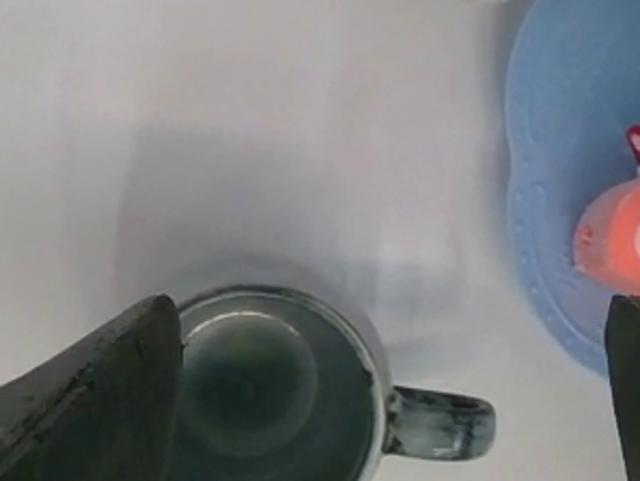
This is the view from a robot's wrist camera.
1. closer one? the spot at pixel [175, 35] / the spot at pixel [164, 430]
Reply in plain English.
Pretty sure it's the spot at pixel [164, 430].
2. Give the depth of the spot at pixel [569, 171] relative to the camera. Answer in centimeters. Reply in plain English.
Estimated at 36.8 cm.
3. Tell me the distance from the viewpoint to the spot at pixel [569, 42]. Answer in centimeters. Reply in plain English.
That's 36.5 cm.
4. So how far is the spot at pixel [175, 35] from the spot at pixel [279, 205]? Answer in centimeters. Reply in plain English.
About 7.7 cm, straight-line.
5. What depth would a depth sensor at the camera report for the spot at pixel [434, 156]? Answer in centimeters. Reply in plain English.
Estimated at 37.1 cm.
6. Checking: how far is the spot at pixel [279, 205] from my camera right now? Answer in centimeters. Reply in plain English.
I'd say 36.4 cm.
